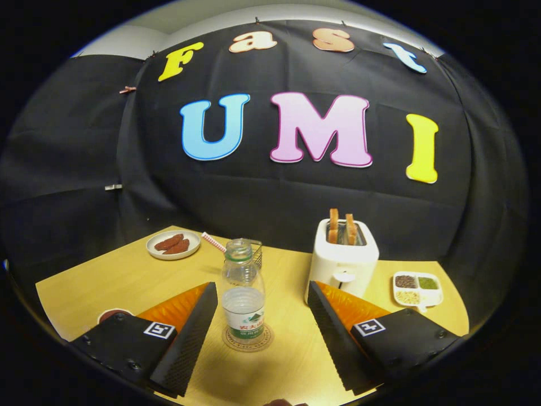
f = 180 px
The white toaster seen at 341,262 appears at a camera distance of 28cm.
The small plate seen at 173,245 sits 59cm from the camera.
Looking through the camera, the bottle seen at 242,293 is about 18cm away.
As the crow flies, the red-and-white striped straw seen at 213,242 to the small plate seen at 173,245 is 30cm.
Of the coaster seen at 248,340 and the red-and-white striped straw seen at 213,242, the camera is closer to the coaster.
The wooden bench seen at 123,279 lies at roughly 36cm from the camera.
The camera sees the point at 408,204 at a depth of 54cm.
